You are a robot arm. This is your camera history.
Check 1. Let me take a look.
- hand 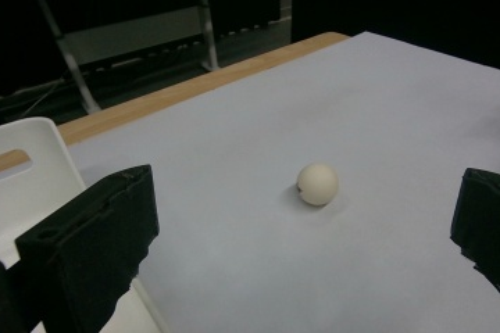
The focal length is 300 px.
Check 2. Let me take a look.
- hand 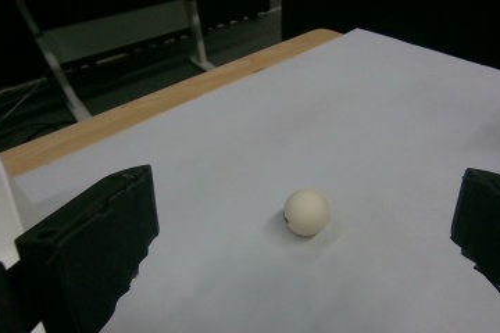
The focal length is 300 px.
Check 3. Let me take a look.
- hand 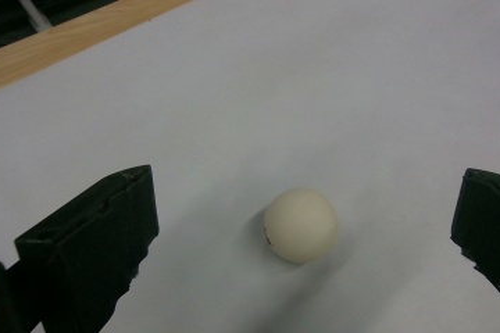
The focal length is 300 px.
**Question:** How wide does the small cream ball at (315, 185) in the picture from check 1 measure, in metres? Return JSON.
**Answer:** {"answer_m": 0.038}

